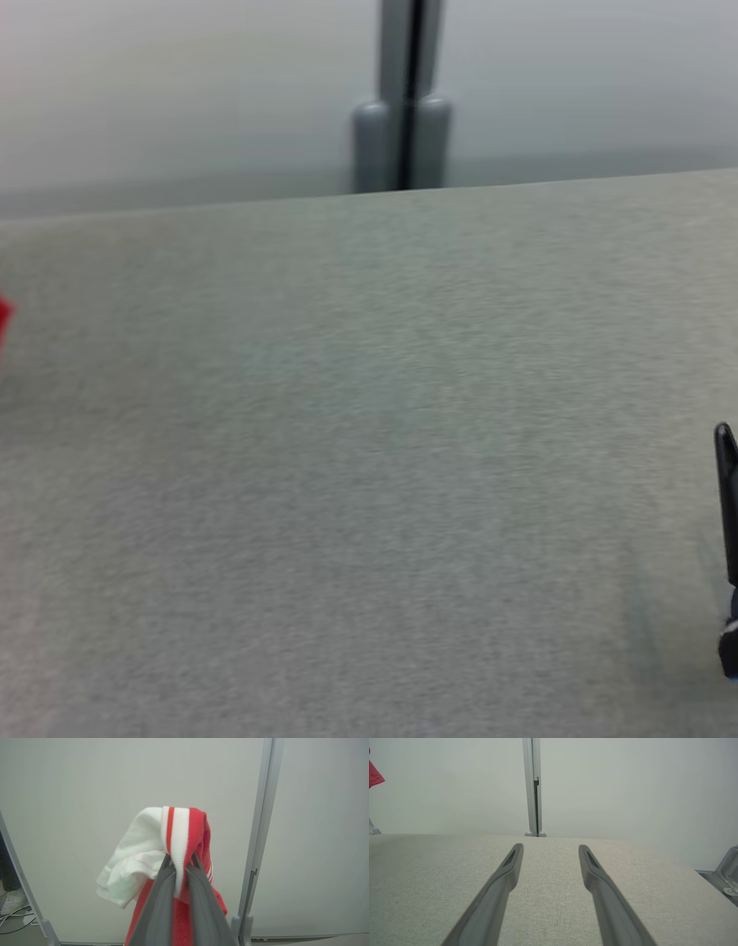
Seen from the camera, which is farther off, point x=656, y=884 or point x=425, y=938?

point x=656, y=884

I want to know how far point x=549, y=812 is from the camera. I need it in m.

0.680

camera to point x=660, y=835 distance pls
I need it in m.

0.672

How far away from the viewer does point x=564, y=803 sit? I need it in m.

0.651

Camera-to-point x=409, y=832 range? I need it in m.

0.803

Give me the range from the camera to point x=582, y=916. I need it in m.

0.200

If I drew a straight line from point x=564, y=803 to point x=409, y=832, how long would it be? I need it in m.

0.925

